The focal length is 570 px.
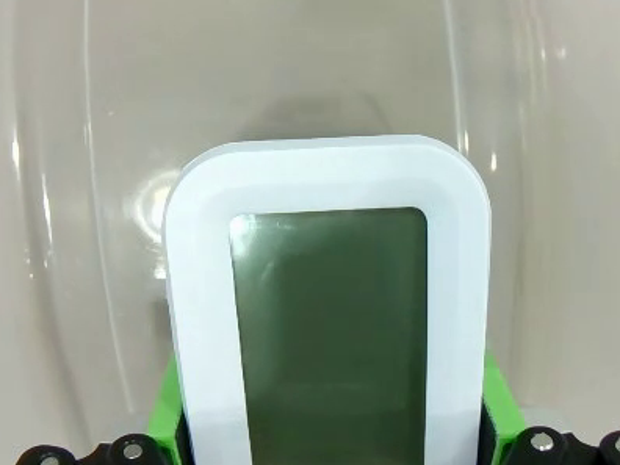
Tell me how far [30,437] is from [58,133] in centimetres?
11.6

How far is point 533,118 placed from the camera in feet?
0.56

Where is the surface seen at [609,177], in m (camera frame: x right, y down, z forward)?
(0.092, -0.016, 0.159)

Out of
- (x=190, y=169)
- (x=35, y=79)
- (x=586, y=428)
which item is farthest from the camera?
(x=586, y=428)

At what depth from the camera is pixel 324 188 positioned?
0.343 feet

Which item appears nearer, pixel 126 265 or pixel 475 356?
pixel 475 356

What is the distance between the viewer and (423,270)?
107 millimetres

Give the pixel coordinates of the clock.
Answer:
[328,335]

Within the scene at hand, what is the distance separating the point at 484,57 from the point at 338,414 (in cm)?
11.8

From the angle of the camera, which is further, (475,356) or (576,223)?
(576,223)

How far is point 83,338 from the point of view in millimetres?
183

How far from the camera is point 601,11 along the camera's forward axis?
0.14 meters

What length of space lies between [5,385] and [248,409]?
0.13m

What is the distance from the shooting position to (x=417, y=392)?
111 millimetres

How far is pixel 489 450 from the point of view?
4.35 inches

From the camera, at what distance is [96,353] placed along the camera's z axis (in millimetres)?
185

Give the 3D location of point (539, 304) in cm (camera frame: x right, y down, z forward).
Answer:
(7.8, 2.5, 18.4)
